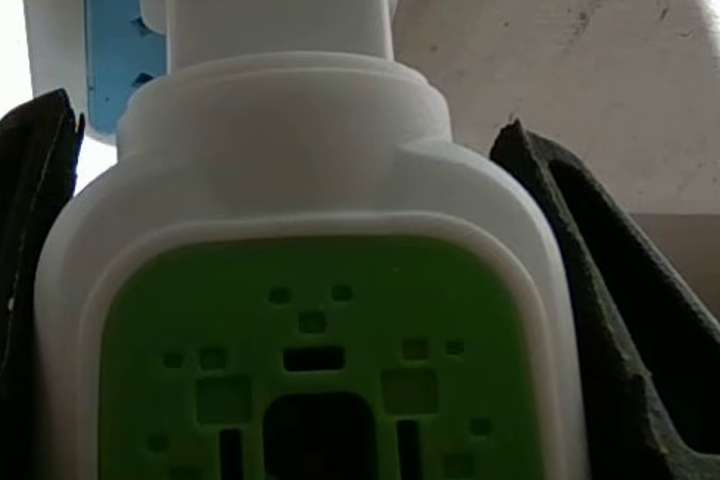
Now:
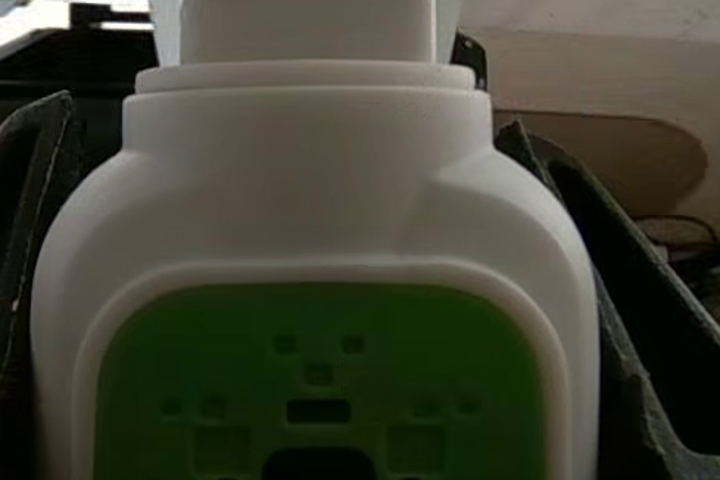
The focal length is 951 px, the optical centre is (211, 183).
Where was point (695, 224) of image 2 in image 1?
hidden
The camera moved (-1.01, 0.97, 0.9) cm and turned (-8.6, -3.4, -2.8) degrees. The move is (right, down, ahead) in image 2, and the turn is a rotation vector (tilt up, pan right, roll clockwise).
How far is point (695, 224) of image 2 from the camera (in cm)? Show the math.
In image 1: hidden, so can't triangulate
Depth ≈ 162.1 cm
